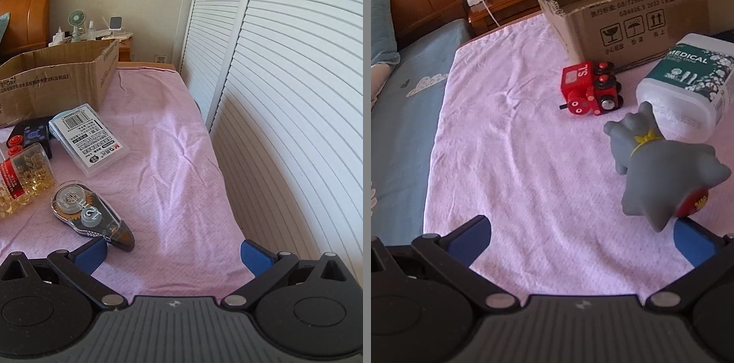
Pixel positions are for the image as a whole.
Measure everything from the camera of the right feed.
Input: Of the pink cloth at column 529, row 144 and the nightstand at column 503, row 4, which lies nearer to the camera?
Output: the pink cloth
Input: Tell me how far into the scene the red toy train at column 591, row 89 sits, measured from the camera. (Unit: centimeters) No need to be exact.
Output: ~23 centimeters
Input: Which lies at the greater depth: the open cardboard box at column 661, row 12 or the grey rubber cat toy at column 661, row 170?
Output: the open cardboard box
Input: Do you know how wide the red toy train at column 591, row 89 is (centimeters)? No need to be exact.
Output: ~5 centimeters
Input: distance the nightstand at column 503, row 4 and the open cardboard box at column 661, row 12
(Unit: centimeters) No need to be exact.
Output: ~79 centimeters
